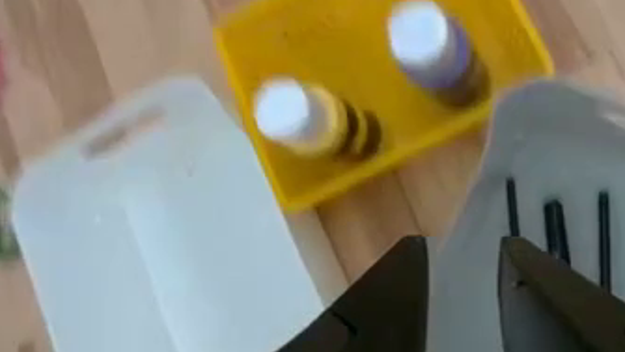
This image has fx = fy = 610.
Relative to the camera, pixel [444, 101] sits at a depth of 31.7 cm.
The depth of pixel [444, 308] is 33.3 cm.
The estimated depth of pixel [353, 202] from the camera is 36.3 cm.
